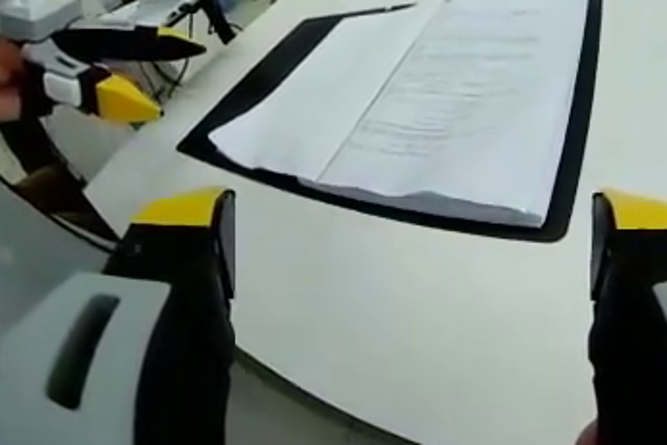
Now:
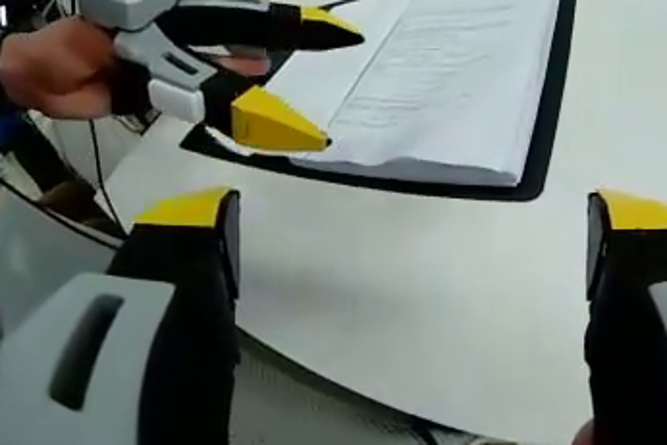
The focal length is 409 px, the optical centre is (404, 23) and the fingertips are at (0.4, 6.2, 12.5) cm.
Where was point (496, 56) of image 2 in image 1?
[519, 91]
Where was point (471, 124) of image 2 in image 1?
[495, 160]
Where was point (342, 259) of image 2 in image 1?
[356, 288]
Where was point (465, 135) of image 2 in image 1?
[489, 171]
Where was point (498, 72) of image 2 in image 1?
[522, 107]
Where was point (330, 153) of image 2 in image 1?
[344, 178]
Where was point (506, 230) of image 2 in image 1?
[530, 268]
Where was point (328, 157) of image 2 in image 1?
[342, 181]
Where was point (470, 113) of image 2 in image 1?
[494, 148]
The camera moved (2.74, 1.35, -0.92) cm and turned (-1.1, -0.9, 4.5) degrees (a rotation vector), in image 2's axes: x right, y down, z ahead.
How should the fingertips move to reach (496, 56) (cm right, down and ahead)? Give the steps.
Match in image 1: (519, 91)
Lens distortion: too large to triangulate
Depth: about 32.9 cm
Right of the camera: about 7.6 cm
Down from the camera: about 2.7 cm
Offset = (right, down, depth) - fingertips = (7.6, 2.7, 32.9) - (0.4, 6.2, 12.5) = (7.2, -3.5, 20.4) cm
Is that point where the fingertips would close? no
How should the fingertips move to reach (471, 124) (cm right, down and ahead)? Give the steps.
Match in image 1: (495, 160)
Lens distortion: too large to triangulate
Depth: about 27.5 cm
Right of the camera: about 4.7 cm
Down from the camera: about 7.0 cm
Offset = (right, down, depth) - fingertips = (4.7, 7.0, 27.5) - (0.4, 6.2, 12.5) = (4.3, 0.8, 15.0) cm
Is that point where the fingertips would close? no
